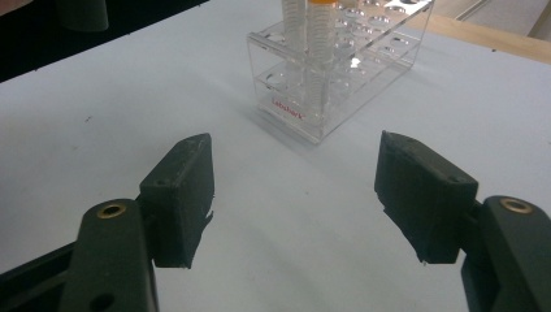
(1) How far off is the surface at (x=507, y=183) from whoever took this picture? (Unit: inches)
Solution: I'd estimate 7.9 inches.
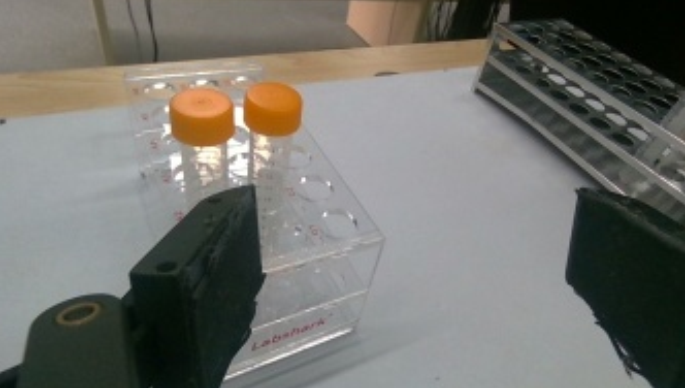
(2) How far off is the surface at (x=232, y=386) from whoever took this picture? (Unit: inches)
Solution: I'd estimate 8.0 inches.
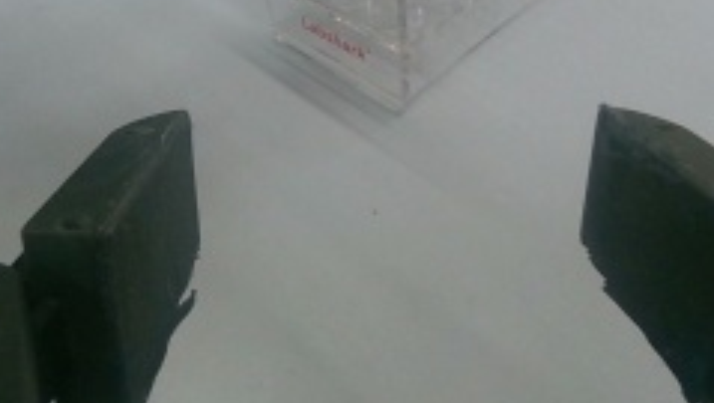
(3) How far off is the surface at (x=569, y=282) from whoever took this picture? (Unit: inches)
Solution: I'd estimate 8.1 inches.
